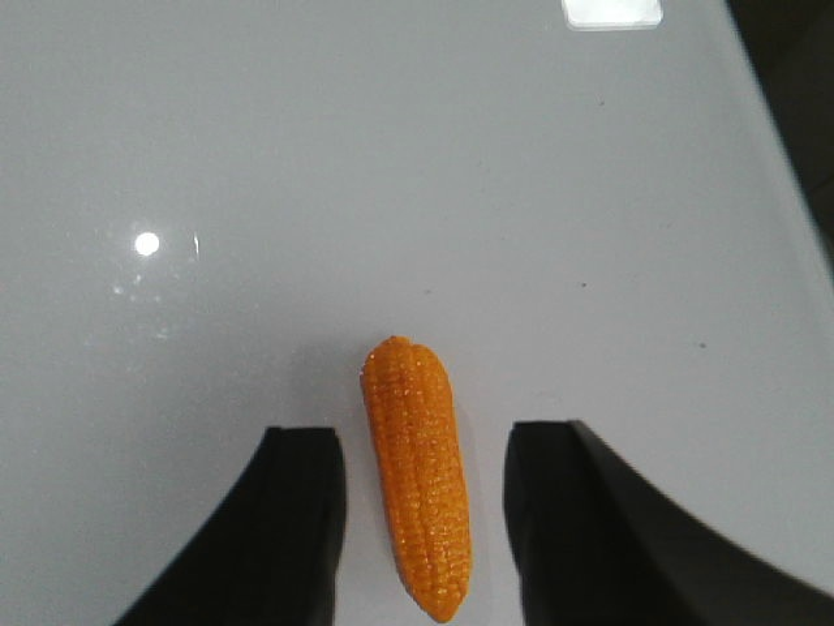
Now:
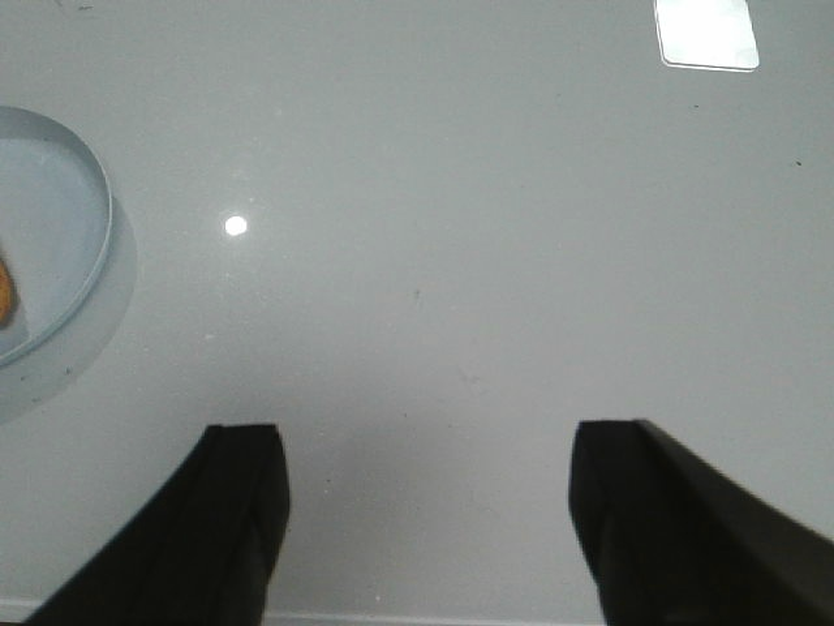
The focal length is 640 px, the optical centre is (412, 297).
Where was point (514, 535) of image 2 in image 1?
out of view
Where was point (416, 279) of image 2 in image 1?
hidden
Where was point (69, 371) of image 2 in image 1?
out of view
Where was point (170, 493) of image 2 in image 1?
on the gripper
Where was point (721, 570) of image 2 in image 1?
on the gripper
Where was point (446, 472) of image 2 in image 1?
out of view
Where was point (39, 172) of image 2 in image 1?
out of view
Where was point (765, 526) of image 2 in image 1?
on the gripper
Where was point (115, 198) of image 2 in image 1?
out of view
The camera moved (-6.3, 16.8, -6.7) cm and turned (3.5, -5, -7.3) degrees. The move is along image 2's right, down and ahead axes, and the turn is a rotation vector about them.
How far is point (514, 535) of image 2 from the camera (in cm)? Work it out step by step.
Match in image 1: out of view, so can't triangulate
Depth by eye ≈ 33.5 cm
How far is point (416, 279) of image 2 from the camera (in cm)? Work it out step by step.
Match in image 1: hidden, so can't triangulate
Depth by eye ≈ 39.4 cm
